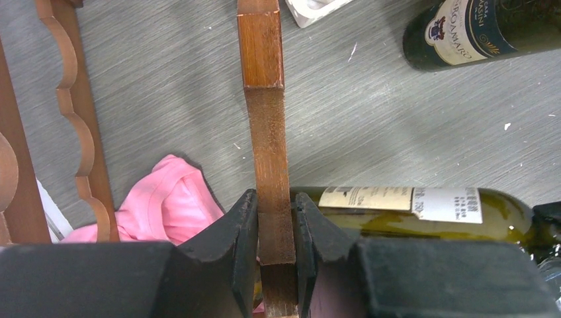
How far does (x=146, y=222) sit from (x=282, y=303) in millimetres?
268

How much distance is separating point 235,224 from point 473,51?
0.276 metres

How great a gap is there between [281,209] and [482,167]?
1.306ft

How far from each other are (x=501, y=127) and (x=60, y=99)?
1.795 feet

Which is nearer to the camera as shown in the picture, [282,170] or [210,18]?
[282,170]

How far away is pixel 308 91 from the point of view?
1.188 feet

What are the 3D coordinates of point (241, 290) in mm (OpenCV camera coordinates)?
(-10, 35, 76)

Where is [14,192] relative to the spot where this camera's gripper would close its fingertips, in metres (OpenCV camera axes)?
(-0.209, 0.007, 0.075)

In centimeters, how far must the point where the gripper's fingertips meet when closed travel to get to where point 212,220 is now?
23.7

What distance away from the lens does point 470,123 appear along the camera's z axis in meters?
0.386

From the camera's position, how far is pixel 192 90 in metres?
0.351

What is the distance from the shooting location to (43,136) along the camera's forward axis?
0.349m

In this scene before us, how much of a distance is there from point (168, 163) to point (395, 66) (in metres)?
0.311

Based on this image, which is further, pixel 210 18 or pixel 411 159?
pixel 411 159

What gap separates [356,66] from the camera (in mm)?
360

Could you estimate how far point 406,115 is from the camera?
0.378 meters

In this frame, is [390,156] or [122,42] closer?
[122,42]

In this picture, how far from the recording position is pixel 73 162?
1.175ft

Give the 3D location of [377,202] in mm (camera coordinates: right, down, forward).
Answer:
(78, 33, 229)

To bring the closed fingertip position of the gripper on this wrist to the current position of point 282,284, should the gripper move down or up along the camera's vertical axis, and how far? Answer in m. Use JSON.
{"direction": "down", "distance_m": 0.034}

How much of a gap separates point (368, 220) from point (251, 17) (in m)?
0.175

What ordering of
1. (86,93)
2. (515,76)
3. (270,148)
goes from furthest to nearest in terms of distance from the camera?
(515,76)
(86,93)
(270,148)

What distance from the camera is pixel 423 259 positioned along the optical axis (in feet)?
0.107

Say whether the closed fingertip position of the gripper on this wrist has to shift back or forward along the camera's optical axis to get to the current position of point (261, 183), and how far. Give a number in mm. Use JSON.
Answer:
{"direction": "back", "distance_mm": 27}

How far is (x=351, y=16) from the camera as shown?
34.8 cm

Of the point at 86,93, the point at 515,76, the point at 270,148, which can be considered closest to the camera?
the point at 270,148

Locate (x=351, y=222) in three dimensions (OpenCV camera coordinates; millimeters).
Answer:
(56, 49, 225)
